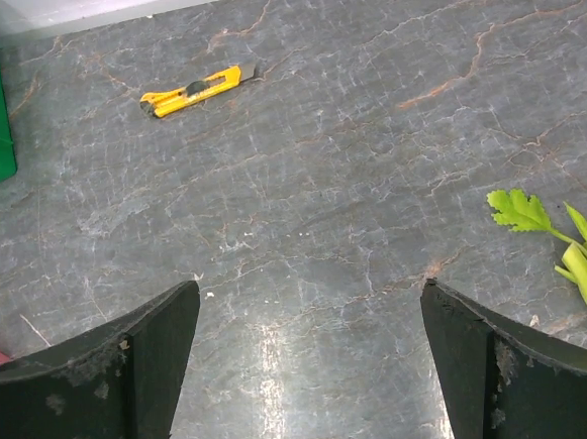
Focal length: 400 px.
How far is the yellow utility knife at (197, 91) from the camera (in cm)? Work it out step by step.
Actual size ≈ 14.1 cm
Edges: (142, 109), (254, 74)
Size in pixels = √((254 − 142)² + (109 − 74)²) = 117 px
Distance = focal length × actual size / size in pixels = 400 × 14.1 / 117 = 48.2 cm
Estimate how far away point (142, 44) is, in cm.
48.7
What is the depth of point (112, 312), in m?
0.449
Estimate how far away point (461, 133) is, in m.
0.383
